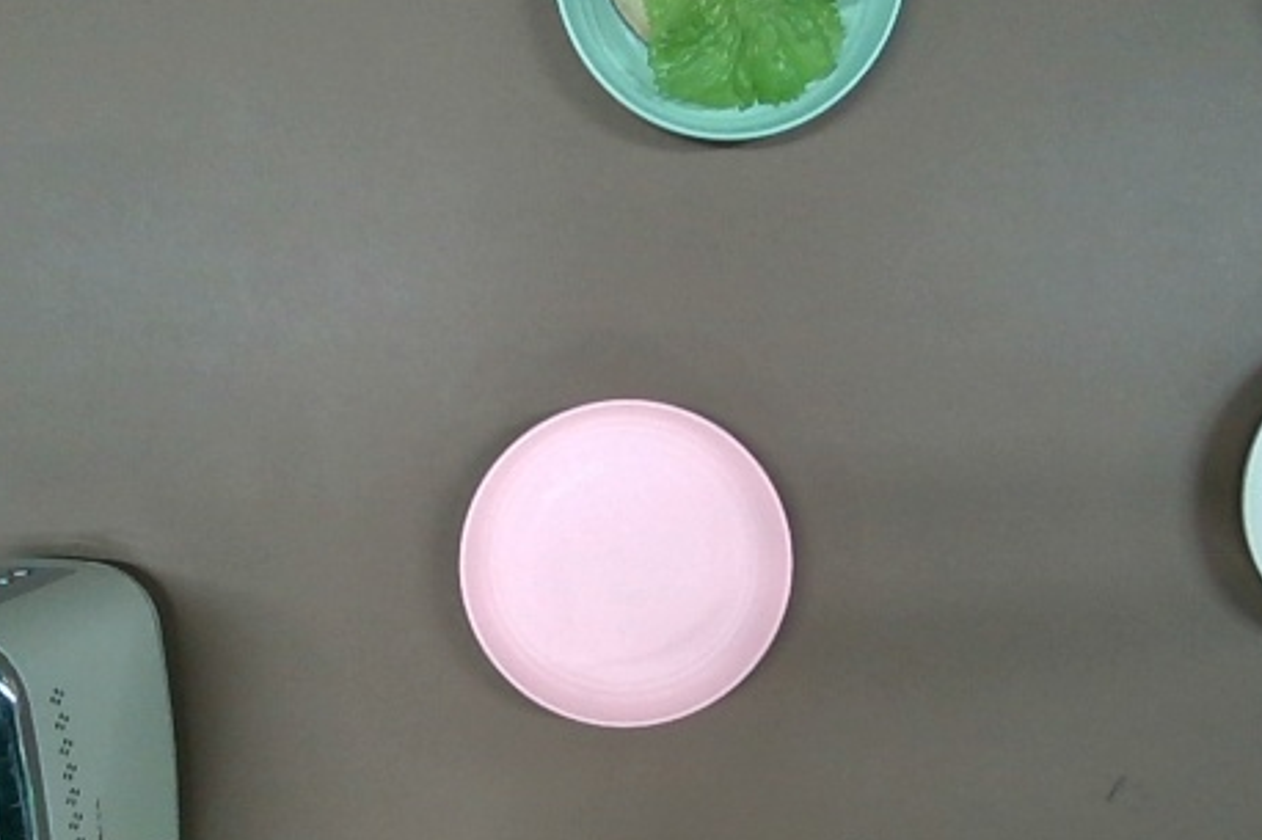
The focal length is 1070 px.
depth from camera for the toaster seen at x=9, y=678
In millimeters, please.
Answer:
501mm
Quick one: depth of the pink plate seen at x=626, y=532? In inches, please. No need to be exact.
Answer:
26in
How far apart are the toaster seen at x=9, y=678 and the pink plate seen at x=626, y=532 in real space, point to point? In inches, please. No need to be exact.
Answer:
13in
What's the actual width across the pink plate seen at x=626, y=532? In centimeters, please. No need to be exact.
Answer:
20cm
